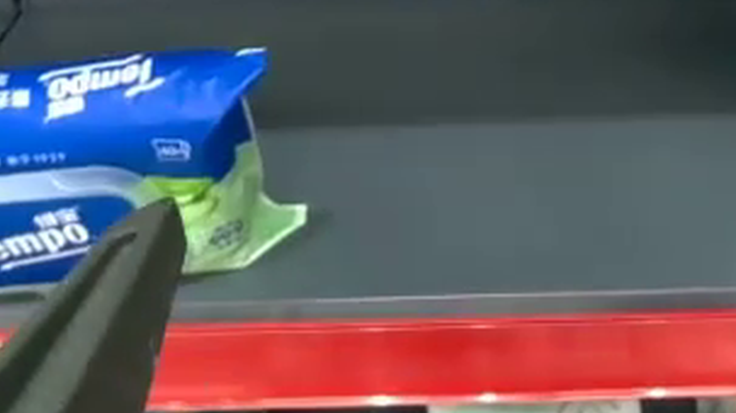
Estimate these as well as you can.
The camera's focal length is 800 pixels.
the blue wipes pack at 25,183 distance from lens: 12.9 inches
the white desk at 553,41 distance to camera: not in this picture
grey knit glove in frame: no
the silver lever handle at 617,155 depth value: silver lever handle not found
